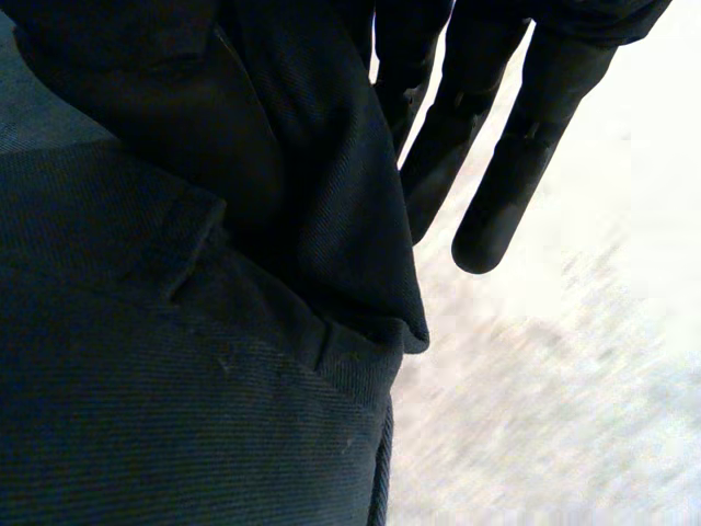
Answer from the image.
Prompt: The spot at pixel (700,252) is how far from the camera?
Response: Looks like 564 mm.

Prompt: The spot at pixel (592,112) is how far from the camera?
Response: Looks like 641 mm.

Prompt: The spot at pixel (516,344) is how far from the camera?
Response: Looks like 580 mm.

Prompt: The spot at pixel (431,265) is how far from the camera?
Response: Looks like 632 mm.

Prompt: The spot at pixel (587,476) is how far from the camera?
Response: Looks like 525 mm.

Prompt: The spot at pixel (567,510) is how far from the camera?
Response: Looks like 520 mm.

